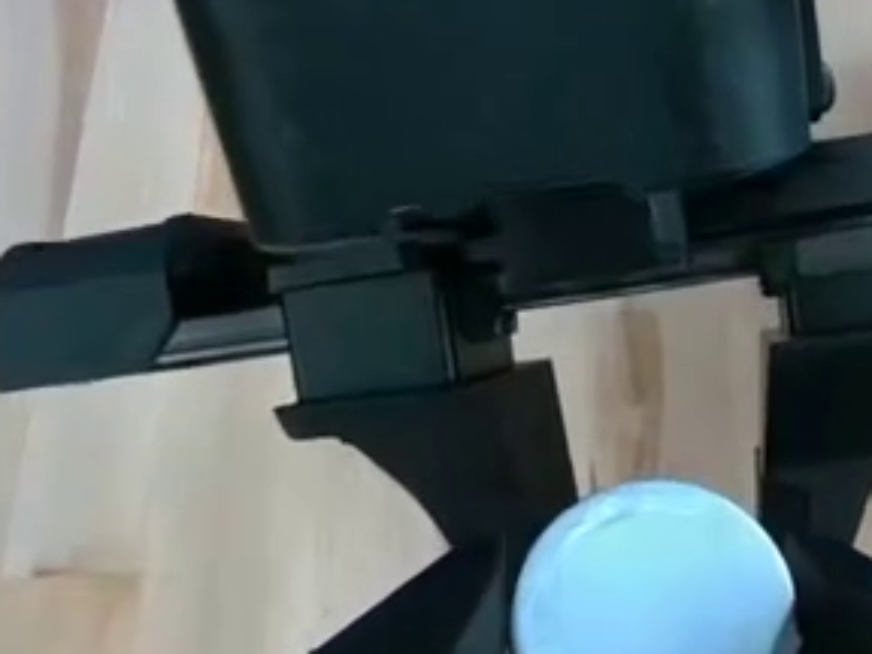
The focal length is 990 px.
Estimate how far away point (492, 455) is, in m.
0.14
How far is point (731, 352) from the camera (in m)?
0.30
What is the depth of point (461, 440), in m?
0.13
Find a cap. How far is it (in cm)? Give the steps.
Position in the image: (652, 607)
Opposite edges: (513, 647), (797, 647)
Span in pixels = 797 - 513 = 284 px
True span: about 2.7 cm
Depth = focal length * true span / span in pixels = 990 * 2.7 / 284 = 9.4 cm
